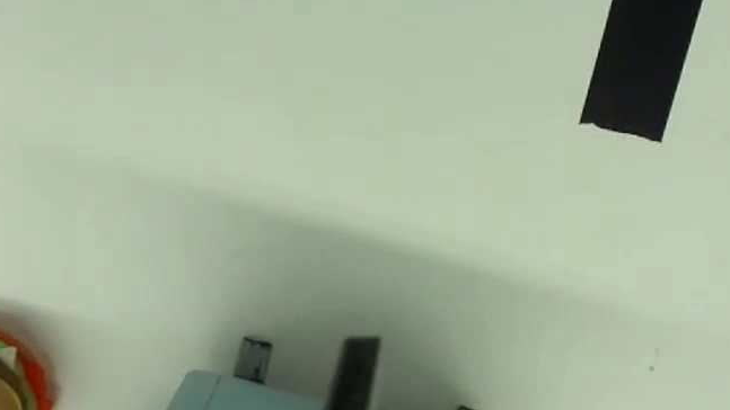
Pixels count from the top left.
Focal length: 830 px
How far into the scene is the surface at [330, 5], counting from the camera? 17.7 inches.
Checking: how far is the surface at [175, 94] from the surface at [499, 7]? 7.1 inches.
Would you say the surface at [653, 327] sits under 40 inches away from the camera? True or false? True.
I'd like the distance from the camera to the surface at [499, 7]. 17.7 inches.
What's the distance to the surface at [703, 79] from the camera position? 18.0 inches.
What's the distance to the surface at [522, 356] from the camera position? 19.2 inches.
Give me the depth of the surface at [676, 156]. 18.3 inches.
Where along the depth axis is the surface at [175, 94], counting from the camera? 18.0 inches.
